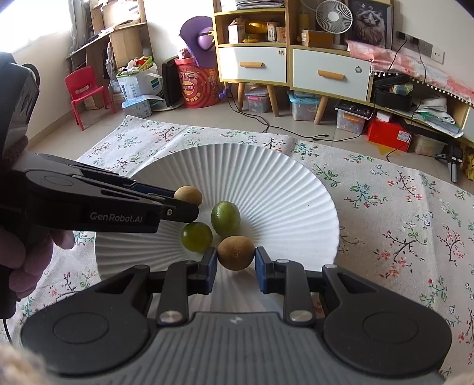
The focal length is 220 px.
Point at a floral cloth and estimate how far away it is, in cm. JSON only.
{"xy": [407, 224], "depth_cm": 19.1}
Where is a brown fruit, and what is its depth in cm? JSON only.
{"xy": [236, 251], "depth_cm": 13.7}
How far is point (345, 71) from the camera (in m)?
0.75
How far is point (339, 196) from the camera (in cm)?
23.4
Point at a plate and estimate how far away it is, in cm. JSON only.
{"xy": [288, 214], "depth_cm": 19.6}
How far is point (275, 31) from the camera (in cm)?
87.1
